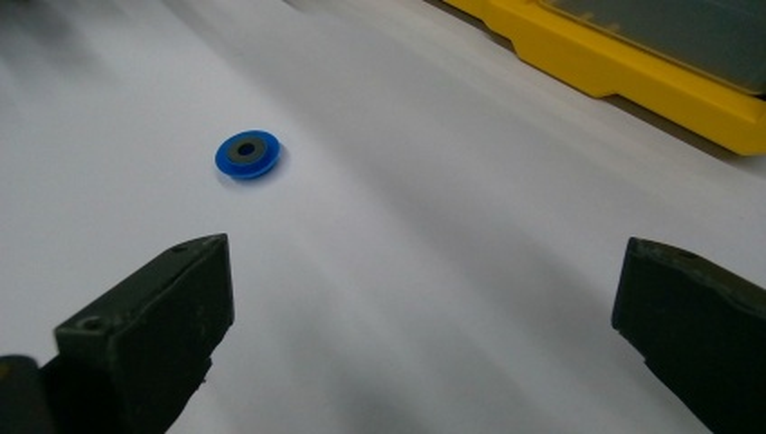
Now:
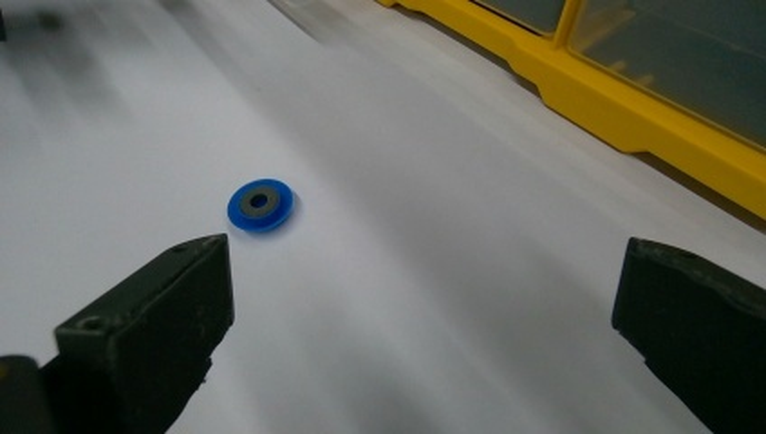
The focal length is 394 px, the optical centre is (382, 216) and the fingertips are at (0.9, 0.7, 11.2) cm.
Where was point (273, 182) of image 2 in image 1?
[260, 132]
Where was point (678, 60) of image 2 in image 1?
[642, 5]
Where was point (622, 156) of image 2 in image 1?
[593, 101]
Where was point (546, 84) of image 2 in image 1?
[519, 37]
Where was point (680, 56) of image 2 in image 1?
[644, 1]
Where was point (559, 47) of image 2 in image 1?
[530, 2]
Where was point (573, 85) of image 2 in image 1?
[545, 36]
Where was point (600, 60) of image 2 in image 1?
[570, 10]
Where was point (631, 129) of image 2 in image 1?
[602, 74]
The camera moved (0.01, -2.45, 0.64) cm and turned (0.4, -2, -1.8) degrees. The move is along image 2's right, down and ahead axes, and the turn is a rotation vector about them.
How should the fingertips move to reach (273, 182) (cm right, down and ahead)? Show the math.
Same point in image 1: (260, 132)
Lens distortion: small
Corrected for the turn = (260, 132) rotated by (-0.4, 2, 1.8) degrees = (278, 132)
Shift in y = 132 − 182 = -50 px
Pixels from centre = 132 − 216 = -84 px
Depth = (focal length × move down − pixels from centre × move ahead) ÷ shift = (394 × (-2.45) − (-84) × 0.64) ÷ (-50) = (-965.3 − (-53.76)) ÷ (-50) = -911.54 ÷ (-50) = 18.2 cm
Right of the camera = (x − centre x) × depth ÷ focal length = (273 − 382) × 18.2 ÷ 394 = -5.0 cm
Down from the camera = (y − centre y) × depth ÷ focal length = (182 − 216) × 18.2 ÷ 394 = -1.6 cm
From the fingertips = (right, down, depth) − fingertips = (-5.0, -1.6, 18.2) − (0.9, 0.7, 11.2) = (-5.9, -2.3, 7.0) cm
If I closed now, would that point be between the fingertips? no
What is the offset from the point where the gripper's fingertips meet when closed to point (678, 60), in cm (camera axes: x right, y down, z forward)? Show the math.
Same point in image 1: (642, 5)
Lens distortion: small
Corrected for the turn = (642, 5) rotated by (-0.4, 2, 1.8) degrees = (668, 12)
Shift in y = 12 − 60 = -48 px
Pixels from centre = 12 − 216 = -204 px
Depth = (focal length × move down − pixels from centre × move ahead) ÷ shift = (394 × (-2.45) − (-204) × 0.64) ÷ (-48) = (-965.3 − (-130.56)) ÷ (-48) = -834.74 ÷ (-48) = 17.4 cm
Right of the camera ≈ 13.2 cm
Down from the camera ≈ -7.0 cm
From the fingertips = (right, down, depth) − fingertips = (13.2, -7.0, 17.4) − (0.9, 0.7, 11.2) = (12.3, -7.7, 6.2) cm
If I closed now, would that point be between the fingertips? no
